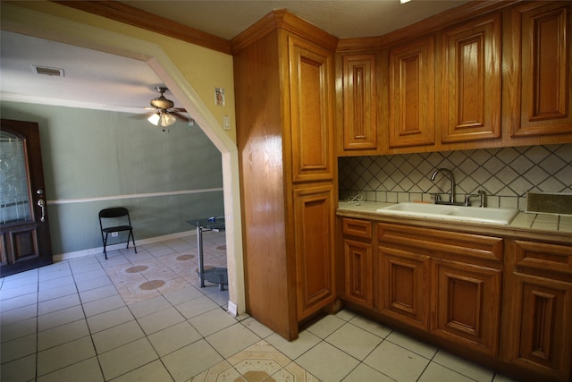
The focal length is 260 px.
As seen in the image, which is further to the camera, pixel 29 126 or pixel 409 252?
pixel 29 126

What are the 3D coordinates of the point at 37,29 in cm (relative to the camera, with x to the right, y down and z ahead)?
(-131, -85, 139)

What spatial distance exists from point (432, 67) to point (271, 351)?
2.31 m

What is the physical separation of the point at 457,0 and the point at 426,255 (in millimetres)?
1635

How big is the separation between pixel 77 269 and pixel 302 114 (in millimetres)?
3793

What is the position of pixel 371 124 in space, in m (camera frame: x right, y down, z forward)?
(0.71, -0.55, 2.19)

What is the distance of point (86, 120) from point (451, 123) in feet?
16.0

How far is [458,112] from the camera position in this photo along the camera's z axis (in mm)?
1809

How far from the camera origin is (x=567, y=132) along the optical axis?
1483mm

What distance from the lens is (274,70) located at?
6.01 ft

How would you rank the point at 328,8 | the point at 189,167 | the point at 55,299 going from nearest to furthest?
the point at 328,8, the point at 55,299, the point at 189,167

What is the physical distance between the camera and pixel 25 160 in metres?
3.64

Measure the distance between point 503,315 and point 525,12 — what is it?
69.6 inches

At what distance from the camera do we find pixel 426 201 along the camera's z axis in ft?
7.55

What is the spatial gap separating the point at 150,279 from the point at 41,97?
3.05 m

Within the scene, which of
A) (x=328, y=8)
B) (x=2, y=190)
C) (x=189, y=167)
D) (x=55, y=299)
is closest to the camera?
(x=328, y=8)

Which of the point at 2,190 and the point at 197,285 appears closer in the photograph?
the point at 197,285

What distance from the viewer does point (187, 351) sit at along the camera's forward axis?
189 centimetres

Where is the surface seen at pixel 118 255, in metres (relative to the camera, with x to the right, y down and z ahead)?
(-2.66, 1.02, 4.18)

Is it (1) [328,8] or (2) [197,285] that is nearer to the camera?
(1) [328,8]

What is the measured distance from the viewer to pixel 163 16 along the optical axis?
5.70 feet

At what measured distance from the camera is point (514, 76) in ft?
5.25

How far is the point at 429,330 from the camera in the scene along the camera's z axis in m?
1.81
